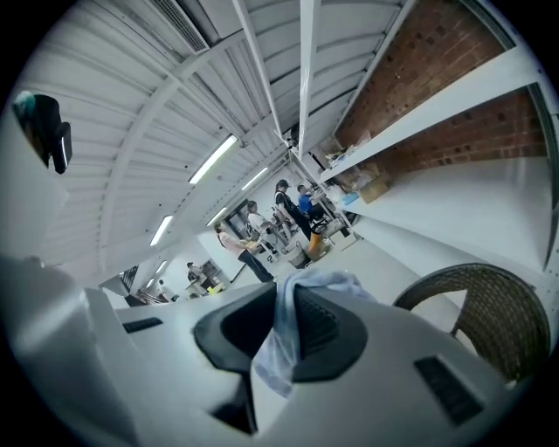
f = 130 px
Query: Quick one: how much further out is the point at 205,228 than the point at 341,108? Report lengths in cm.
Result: 400 centimetres
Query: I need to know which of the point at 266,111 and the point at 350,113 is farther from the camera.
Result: The point at 266,111
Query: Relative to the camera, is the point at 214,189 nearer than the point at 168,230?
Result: No
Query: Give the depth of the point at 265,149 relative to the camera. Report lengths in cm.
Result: 404 centimetres
